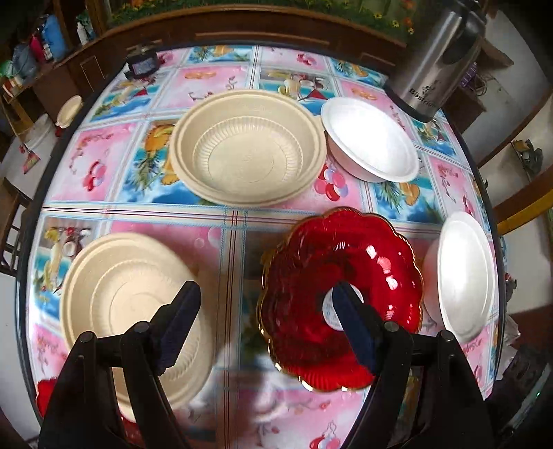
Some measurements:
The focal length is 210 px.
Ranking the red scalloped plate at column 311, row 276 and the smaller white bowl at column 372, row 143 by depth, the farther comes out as the smaller white bowl.
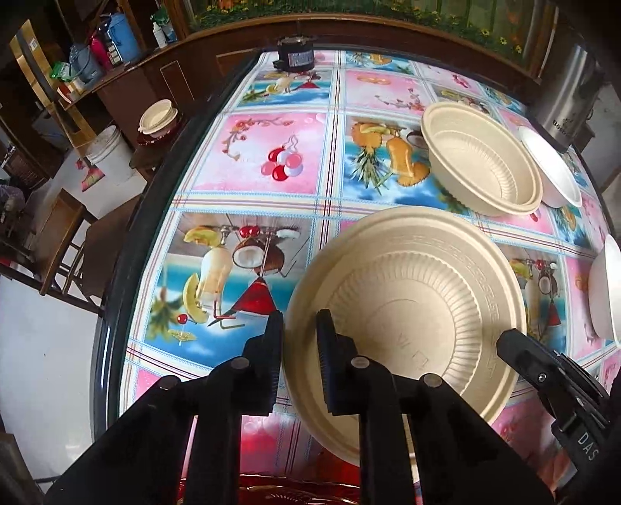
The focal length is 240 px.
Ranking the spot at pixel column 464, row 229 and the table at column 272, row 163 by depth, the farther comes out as the table at column 272, row 163.
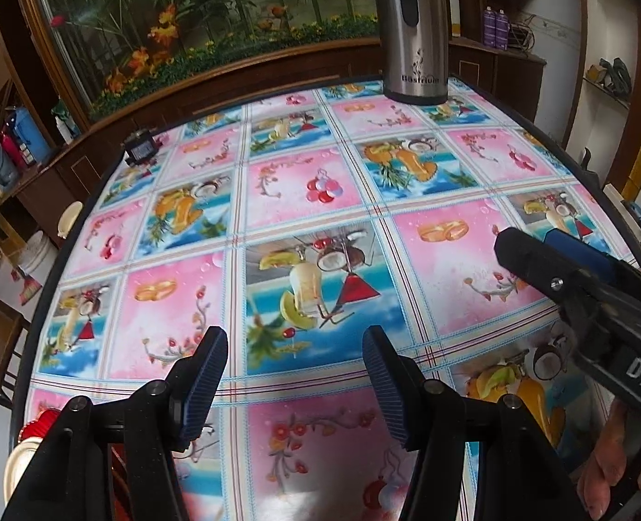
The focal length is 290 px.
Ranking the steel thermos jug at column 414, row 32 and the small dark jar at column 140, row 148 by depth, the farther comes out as the small dark jar.
